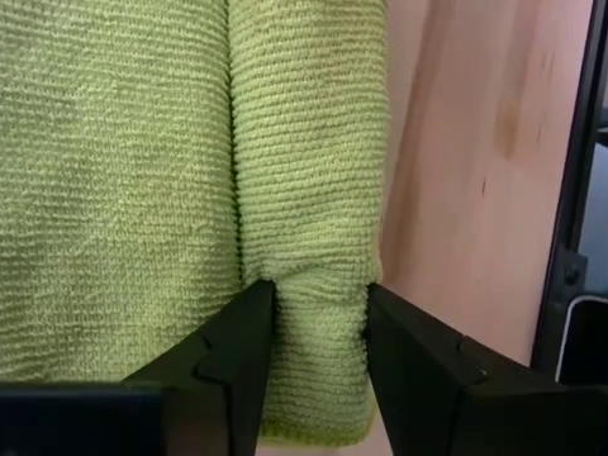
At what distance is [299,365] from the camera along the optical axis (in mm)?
99

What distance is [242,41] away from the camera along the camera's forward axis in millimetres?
96

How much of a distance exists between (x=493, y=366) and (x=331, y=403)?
0.149 ft

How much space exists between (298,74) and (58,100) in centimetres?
5.2

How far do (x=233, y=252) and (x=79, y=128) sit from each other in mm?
45

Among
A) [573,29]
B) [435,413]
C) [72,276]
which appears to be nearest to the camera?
[435,413]

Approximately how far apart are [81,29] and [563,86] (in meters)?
0.166

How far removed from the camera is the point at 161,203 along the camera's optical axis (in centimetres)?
9.3

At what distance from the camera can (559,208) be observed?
16.5cm

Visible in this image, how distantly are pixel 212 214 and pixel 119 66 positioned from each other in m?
0.039

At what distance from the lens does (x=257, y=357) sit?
7.8 centimetres

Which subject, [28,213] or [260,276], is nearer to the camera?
[28,213]

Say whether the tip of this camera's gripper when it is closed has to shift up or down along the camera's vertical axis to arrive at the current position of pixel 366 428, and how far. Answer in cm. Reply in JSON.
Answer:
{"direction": "down", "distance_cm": 2.9}

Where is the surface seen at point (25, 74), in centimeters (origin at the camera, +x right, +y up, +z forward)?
(-5.8, 3.2, 8.2)

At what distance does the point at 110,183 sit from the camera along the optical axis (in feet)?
0.295

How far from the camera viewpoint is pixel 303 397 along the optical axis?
9.9 centimetres

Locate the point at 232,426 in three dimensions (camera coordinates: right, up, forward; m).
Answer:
(-0.010, -0.029, 0.059)

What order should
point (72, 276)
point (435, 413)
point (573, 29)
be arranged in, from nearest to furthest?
point (435, 413) < point (72, 276) < point (573, 29)

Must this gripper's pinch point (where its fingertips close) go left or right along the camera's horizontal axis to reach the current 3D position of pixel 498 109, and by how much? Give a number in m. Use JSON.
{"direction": "right", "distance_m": 0.062}

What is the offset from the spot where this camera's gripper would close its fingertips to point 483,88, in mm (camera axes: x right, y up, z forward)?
(55, 67, 30)

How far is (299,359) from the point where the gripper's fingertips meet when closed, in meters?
0.017

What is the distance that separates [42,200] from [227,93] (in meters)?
0.048

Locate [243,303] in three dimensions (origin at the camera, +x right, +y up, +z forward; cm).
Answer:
(-1.3, -1.6, 8.9)

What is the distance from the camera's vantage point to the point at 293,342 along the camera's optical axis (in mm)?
99

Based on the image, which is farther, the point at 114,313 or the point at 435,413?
the point at 114,313

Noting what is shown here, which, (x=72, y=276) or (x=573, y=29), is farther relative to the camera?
(x=573, y=29)

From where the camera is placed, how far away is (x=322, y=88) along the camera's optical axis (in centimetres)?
9.4
